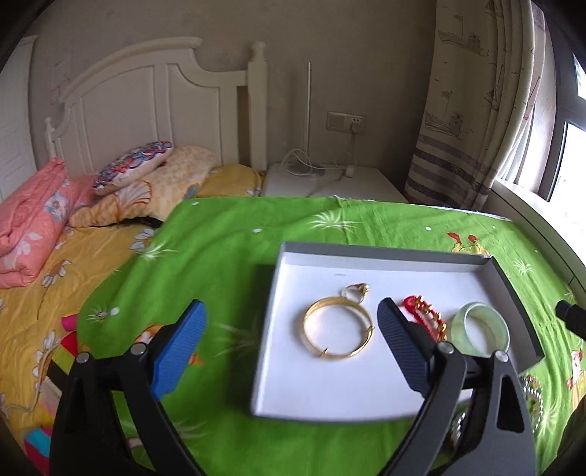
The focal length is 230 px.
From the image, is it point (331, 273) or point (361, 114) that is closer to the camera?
point (331, 273)

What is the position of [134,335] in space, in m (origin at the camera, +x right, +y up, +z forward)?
(-0.148, -0.089, 0.159)

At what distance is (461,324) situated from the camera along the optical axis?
15.7 cm

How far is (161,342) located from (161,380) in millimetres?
17

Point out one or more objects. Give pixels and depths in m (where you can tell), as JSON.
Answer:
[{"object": "pink quilt", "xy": [29, 219]}, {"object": "pale green jade bangle", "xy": [480, 327]}, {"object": "red cord bracelet", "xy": [425, 314]}, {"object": "shallow white tray", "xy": [388, 256], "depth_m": 0.235}, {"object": "white headboard", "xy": [154, 109], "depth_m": 0.761}, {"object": "gold bangle", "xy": [338, 331]}]

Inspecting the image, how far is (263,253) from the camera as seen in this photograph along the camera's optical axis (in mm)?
263

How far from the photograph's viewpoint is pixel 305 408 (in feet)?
0.418

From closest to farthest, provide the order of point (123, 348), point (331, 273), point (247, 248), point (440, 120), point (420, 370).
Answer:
point (420, 370)
point (123, 348)
point (331, 273)
point (247, 248)
point (440, 120)

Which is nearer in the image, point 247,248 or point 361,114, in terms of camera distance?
point 247,248

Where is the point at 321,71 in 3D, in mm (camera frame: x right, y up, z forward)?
(121, 707, 739)

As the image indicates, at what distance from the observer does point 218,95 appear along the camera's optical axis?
30.04 inches

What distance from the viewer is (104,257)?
0.475m

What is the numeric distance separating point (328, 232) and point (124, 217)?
0.665m

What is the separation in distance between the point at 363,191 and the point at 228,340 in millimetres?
719

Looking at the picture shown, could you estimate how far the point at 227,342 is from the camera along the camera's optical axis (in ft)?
0.561

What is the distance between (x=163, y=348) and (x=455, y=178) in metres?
0.898

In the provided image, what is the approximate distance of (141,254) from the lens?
25.1cm

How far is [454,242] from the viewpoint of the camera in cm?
29.7
